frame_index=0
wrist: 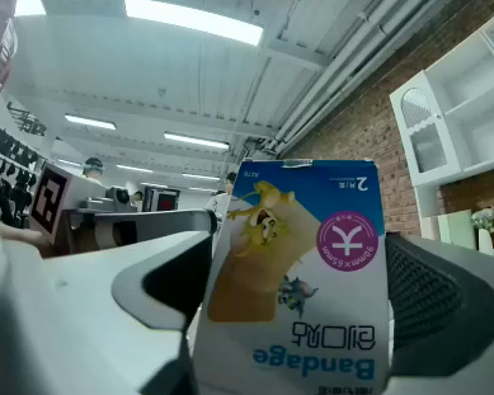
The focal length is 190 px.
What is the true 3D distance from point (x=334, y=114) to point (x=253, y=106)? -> 1.4m
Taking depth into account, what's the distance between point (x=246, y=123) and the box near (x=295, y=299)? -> 3.7m
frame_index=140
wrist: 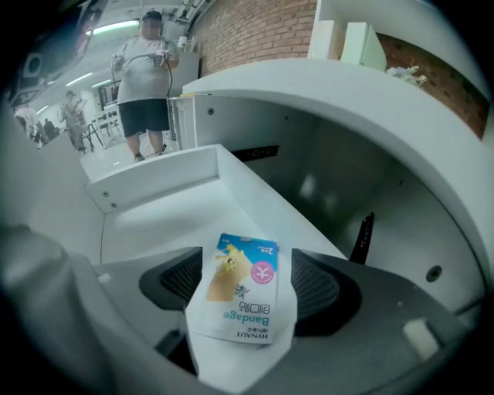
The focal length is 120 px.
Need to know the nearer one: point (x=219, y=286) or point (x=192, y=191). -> point (x=219, y=286)
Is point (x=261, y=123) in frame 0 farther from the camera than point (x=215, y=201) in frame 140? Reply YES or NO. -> YES
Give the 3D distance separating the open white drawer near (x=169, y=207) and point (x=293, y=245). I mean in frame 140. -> 0.2m
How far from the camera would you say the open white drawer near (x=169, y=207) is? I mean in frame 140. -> 0.2m
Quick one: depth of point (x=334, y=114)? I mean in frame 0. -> 2.1m
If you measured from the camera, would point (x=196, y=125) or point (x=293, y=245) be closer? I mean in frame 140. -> point (x=293, y=245)
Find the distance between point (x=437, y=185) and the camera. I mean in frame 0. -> 0.9m
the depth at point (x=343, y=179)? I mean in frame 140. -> 0.4m
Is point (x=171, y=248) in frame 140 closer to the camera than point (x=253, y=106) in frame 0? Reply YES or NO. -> YES
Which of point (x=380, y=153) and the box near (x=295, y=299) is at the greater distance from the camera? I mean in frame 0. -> point (x=380, y=153)
